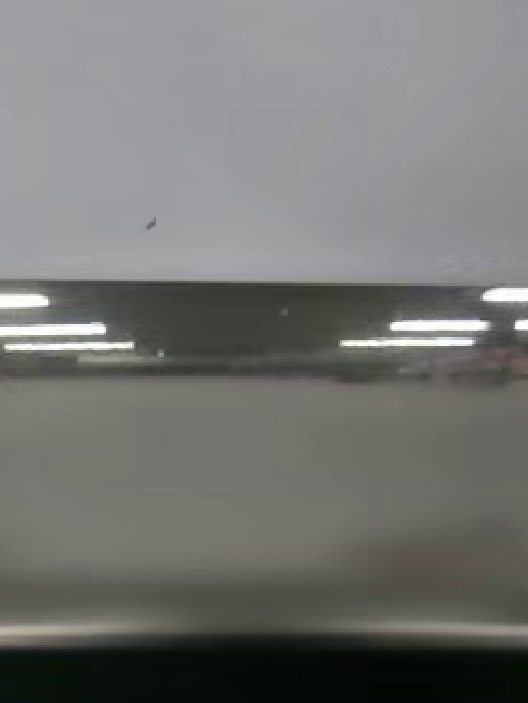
- Between the metal tray at <198, 487> and the point at <397, 546>, how far is it? Answer in a sentence.
- A straight line from the point at <397, 546> to the metal tray at <198, 487> would be 1.6 centimeters long.
- If you stretched a string from the point at <291, 202> straight to the point at <355, 680>, how long would it be? Answer in a sentence.
- The point at <355, 680> lies at a distance from the point at <291, 202> of about 3.9 centimeters.
- Give me the range from the camera to the point at <397, 546>. Answer in a sentence.
- From the lens, the point at <397, 546> is about 6.4 centimeters away.
- If I'm looking through this camera, how far away is the metal tray at <198, 487>? Answer in a sentence.
- Relative to the camera, the metal tray at <198, 487> sits at a depth of 6.7 centimeters.
- If I drew a straight line from the point at <319, 100> to the point at <91, 83>, how long would it be? Answer in a sentence.
- distance from the point at <319, 100> to the point at <91, 83> is roughly 1.8 centimeters
